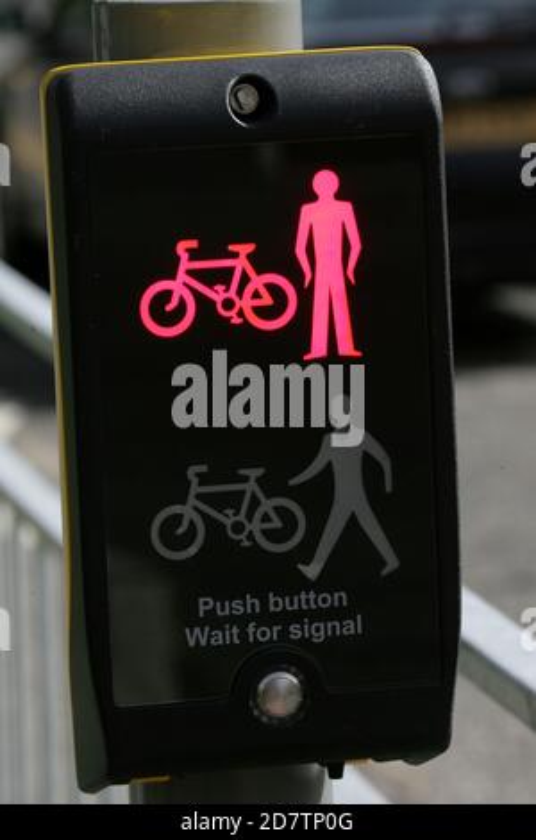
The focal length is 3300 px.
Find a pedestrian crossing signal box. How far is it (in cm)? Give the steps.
Pixel: (252, 408)
Edges: (247, 59), (263, 762)
Apparent size = √((263 - 247)² + (762 - 59)²) = 703 px
Actual size ≈ 27.0 cm
Depth = focal length · actual size / apparent size = 3300 · 27.0 / 703 = 126.7 cm
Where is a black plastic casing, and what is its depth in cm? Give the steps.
Pixel: (183, 124)
Edges: (236, 59), (236, 762)
Apparent size = 762 - 59 = 703 px
Actual size ≈ 27.0 cm
Depth = focal length · actual size / apparent size = 3300 · 27.0 / 703 = 126.7 cm
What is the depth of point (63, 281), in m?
1.267
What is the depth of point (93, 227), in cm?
126.6
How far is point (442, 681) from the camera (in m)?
1.296
